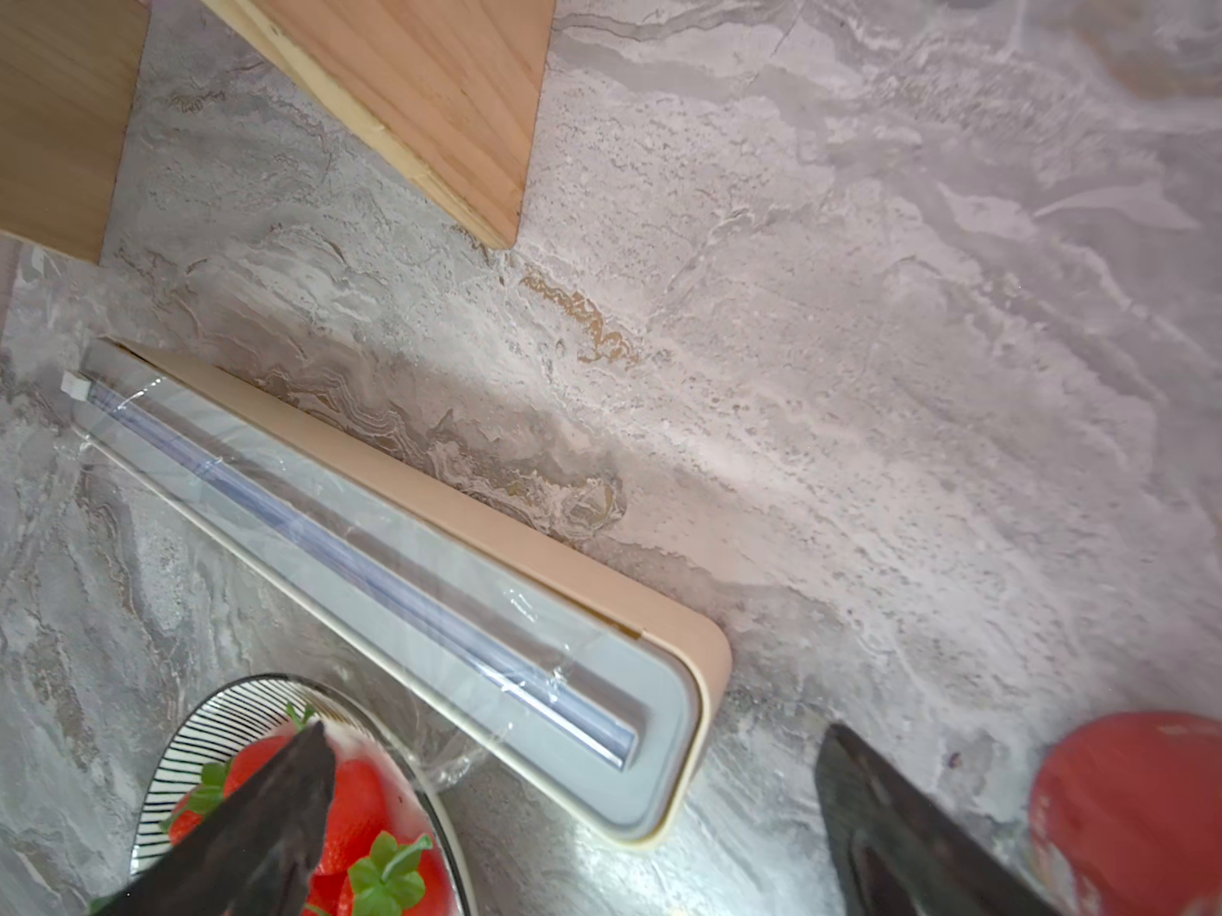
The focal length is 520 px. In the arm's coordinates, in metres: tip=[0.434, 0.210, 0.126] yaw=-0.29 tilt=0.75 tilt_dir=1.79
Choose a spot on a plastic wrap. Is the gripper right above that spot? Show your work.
Plastic wrap: pixel (532, 679)
Where the gripper would land: (648, 692)
Gap right in the picture ≈ -0.036 m
Gap up in the picture ≈ 0.000 m
Picture right, in the arm's axes = (cos(yaw), sin(yaw)) = (cos(-0.29), sin(-0.29)) = (0.958, -0.286)
Picture up, in the arm's axes = (-sin(yaw), cos(yaw)) = (0.286, 0.958)
Move = gap right * picture right + gap up * picture up = -0.036 * (0.958, -0.286) + 0.000 * (0.286, 0.958) = (-0.034, 0.010) m
New position = tip + move = (0.434, 0.210) + (-0.034, 0.010) = (0.400, 0.220) m
Length of the move = sqrt((-0.034)^2 + 0.010^2) = 0.035 m
Lined up (within 0.02 m)? 0.035 >= 0.02, so no
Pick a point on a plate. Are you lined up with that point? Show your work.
Plate: pixel (241, 709)
Where the gripper would land: (648, 692)
Gap right in the picture ≈ -0.208 m
Gap up in the picture ≈ -0.035 m
Picture right, in the arm's axes = (cos(yaw), sin(yaw)) = (cos(-0.29), sin(-0.29)) = (0.958, -0.286)
Picture up, in the arm's axes = (-sin(yaw), cos(yaw)) = (0.286, 0.958)
Move = gap right * picture right + gap up * picture up = -0.208 * (0.958, -0.286) + (-0.035) * (0.286, 0.958) = (-0.209, 0.026) m
New position = tip + move = (0.434, 0.210) + (-0.209, 0.026) = (0.225, 0.236) m
Length of the move = sqrt((-0.209)^2 + 0.026^2) = 0.211 m
Lined up (within 0.02 m)? 0.211 >= 0.02, so no
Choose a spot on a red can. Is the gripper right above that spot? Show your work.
Red can: pixel (1170, 806)
Where the gripper would land: (648, 692)
Gap right in the picture ≈ 0.104 m
Gap up in the picture ≈ -0.012 m
Picture right, in the arm's axes = (cos(yaw), sin(yaw)) = (cos(-0.29), sin(-0.29)) = (0.958, -0.286)
Picture up, in the arm's axes = (-sin(yaw), cos(yaw)) = (0.286, 0.958)
Move = gap right * picture right + gap up * picture up = 0.104 * (0.958, -0.286) + (-0.012) * (0.286, 0.958) = (0.096, -0.041) m
New position = tip + move = (0.434, 0.210) + (0.096, -0.041) = (0.530, 0.169) m
Length of the move = sqrt(0.096^2 + (-0.041)^2) = 0.104 m
Lined up (within 0.02 m)? 0.104 >= 0.02, so no
